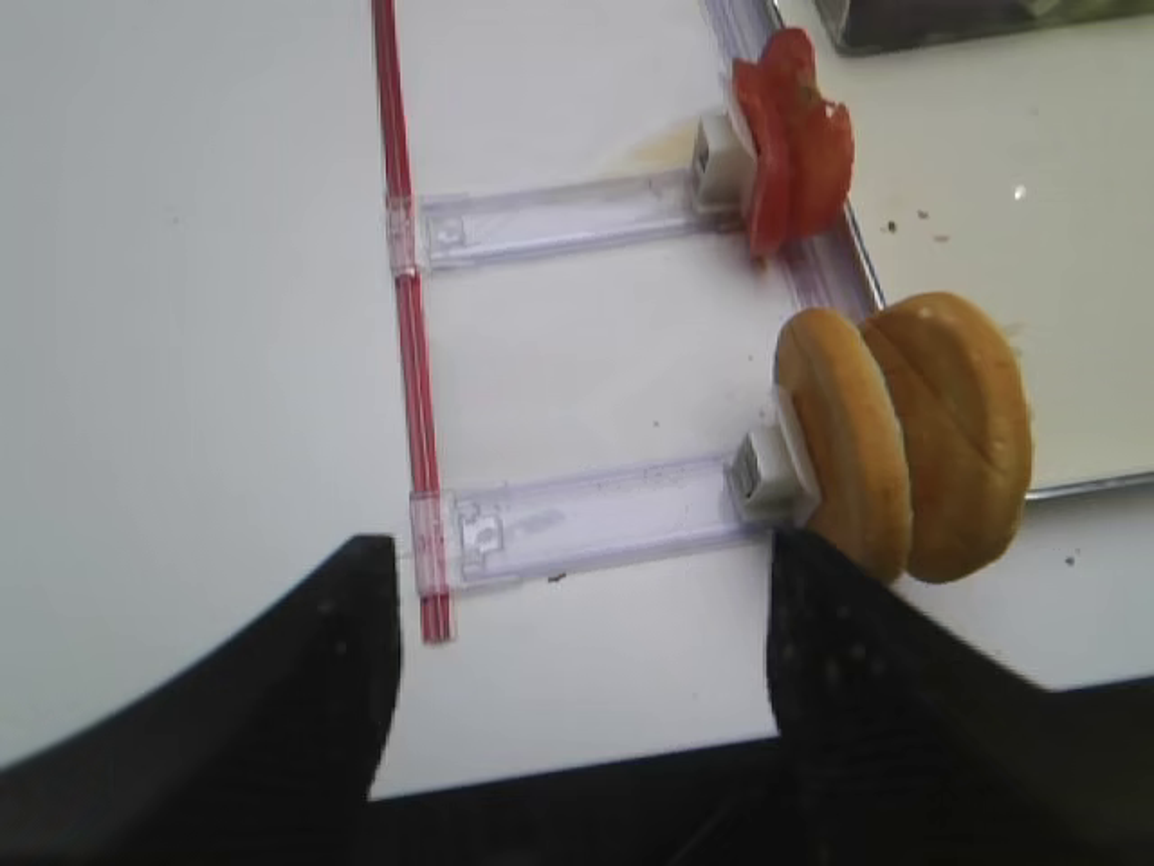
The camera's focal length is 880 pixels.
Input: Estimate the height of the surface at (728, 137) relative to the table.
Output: 4.5cm
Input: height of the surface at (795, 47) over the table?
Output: 5.7cm
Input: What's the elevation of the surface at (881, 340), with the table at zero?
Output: 6.5cm
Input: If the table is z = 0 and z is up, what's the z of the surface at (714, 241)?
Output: 0.0cm
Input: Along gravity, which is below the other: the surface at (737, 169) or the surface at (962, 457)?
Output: the surface at (737, 169)
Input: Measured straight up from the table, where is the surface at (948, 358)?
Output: 9.0cm
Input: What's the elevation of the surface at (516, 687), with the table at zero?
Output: 0.0cm
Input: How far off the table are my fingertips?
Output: 20.0cm
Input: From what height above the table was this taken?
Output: 32.1cm
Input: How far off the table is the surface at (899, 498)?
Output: 9.1cm
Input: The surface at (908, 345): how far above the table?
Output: 7.6cm
